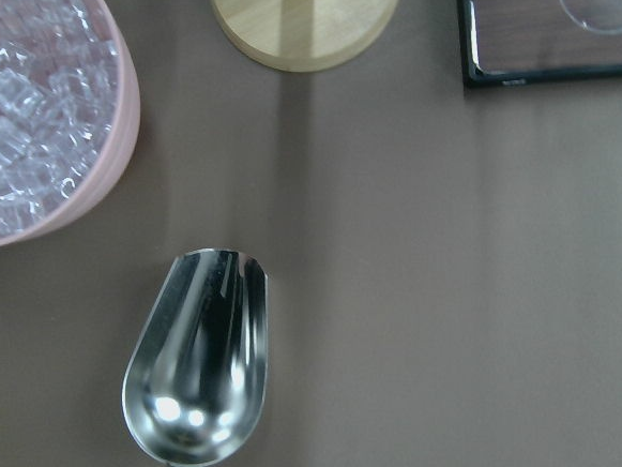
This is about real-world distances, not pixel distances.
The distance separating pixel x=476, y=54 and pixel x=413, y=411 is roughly 11 inches.
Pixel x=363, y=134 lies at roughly 15 inches from the camera.
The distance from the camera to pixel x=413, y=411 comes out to 14 inches.
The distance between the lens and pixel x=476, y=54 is 15 inches.
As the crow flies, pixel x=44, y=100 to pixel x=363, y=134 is 9 inches.
